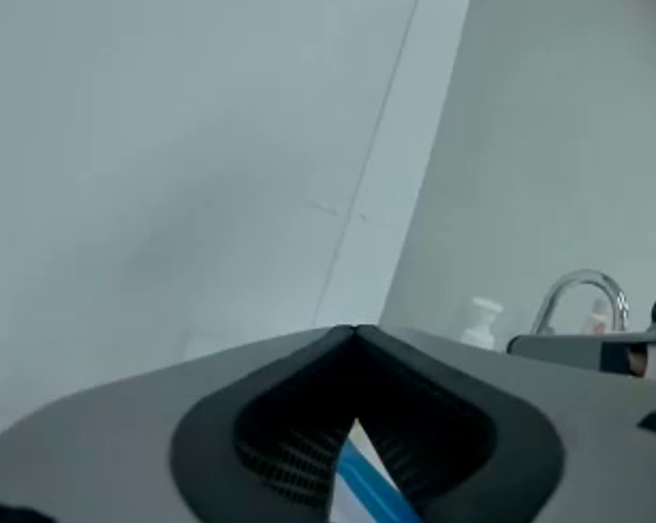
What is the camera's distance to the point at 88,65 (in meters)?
0.36

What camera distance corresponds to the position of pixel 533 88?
63.7 centimetres

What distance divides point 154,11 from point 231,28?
12.6cm

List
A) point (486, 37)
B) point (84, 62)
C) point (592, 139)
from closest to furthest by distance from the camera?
point (84, 62), point (486, 37), point (592, 139)

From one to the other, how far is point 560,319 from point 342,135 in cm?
79.4

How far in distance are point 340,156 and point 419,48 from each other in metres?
0.23

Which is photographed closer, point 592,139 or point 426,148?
point 426,148

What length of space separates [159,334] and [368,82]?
47.9 cm

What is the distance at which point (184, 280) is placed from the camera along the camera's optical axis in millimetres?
442

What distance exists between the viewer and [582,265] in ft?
2.52

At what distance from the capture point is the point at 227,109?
405 mm

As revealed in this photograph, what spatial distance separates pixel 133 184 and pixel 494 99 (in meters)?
0.75

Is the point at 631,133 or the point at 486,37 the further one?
the point at 631,133

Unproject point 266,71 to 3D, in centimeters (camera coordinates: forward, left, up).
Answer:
(40.0, 9.3, 26.5)

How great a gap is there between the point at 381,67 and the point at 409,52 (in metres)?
0.06

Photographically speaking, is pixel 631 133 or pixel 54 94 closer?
pixel 54 94

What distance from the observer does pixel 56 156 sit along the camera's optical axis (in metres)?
0.38

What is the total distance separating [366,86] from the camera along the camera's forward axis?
1.392ft

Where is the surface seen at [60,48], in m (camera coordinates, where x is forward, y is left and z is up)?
(0.342, 0.418, 0.291)

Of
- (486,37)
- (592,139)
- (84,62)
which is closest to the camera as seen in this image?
(84,62)

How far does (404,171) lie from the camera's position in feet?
1.50

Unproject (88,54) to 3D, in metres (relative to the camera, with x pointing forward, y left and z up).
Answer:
(0.353, 0.365, 0.280)

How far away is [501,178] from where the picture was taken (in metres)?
0.67
